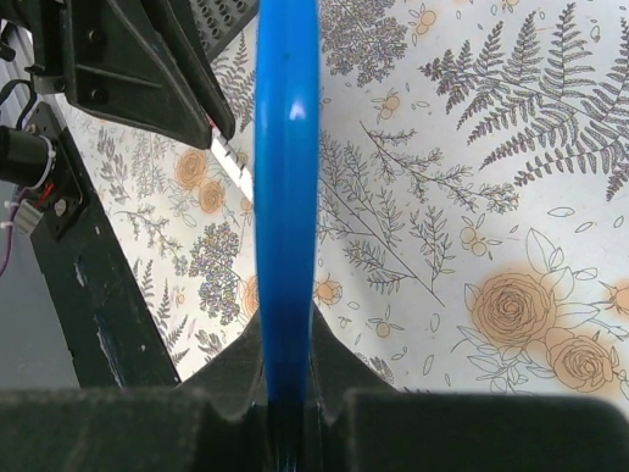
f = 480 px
(1) Give me the depth of the surface at (345, 138). Use millimetres. A rough figure will do. Reply in plain English.
Solution: The camera is 340 millimeters from the surface at (345, 138).
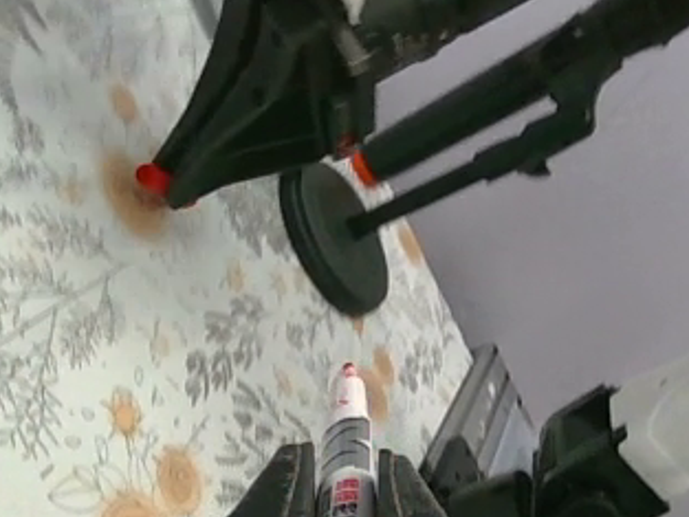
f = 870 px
(2) Give me the depth of the surface at (494, 410). Use millimetres. A rough figure will do. Reply in plain English.
Solution: The camera is 766 millimeters from the surface at (494, 410).
